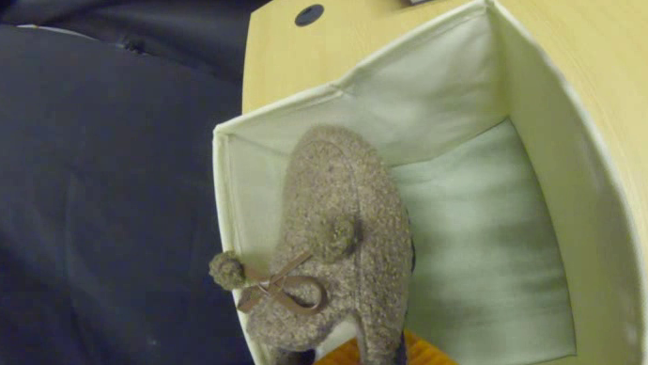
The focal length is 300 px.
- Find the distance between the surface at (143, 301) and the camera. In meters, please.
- 0.560 m.
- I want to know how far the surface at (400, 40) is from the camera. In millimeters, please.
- 133 mm.
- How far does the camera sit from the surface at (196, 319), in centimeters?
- 64.4 cm.
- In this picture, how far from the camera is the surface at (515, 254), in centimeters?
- 21.3 cm.
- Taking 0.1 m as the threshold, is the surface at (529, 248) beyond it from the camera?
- Yep.
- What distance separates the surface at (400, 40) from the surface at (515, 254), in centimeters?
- 21.2 cm.
